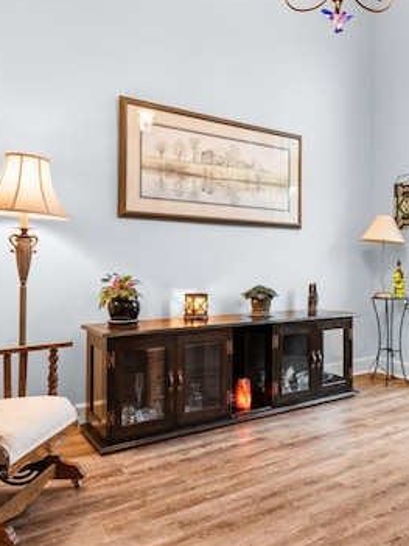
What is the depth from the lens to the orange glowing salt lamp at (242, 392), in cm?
321.5
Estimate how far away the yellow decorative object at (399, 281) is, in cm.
420.7
